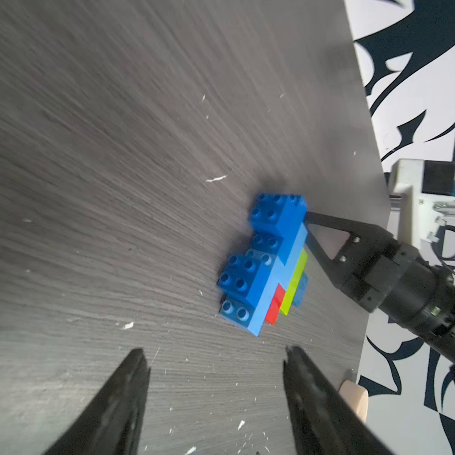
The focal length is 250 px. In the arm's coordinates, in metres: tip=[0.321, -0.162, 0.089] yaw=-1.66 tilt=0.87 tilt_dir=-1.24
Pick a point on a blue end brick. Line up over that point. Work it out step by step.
Blue end brick: pixel (279, 211)
Going straight down, the gripper lands at: (111, 296)
Gap right in the image ≈ 0.143 m
Gap up in the image ≈ 0.036 m
Image right, in the arm's axes = (cos(yaw), sin(yaw)) = (cos(-1.66), sin(-1.66)) = (-0.089, -0.996)
Image up, in the arm's axes = (-sin(yaw), cos(yaw)) = (0.996, -0.089)
Move = gap right · image right + gap up · image up = 0.143 · (-0.089, -0.996) + 0.036 · (0.996, -0.089) = (0.023, -0.146) m
Target = tip + move = (0.321, -0.162) + (0.023, -0.146) = (0.344, -0.308) m
Length of the move = √(0.023² + (-0.146)²) = 0.148 m
Already lined up (within 0.02 m)? 0.148 ≥ 0.02, so no
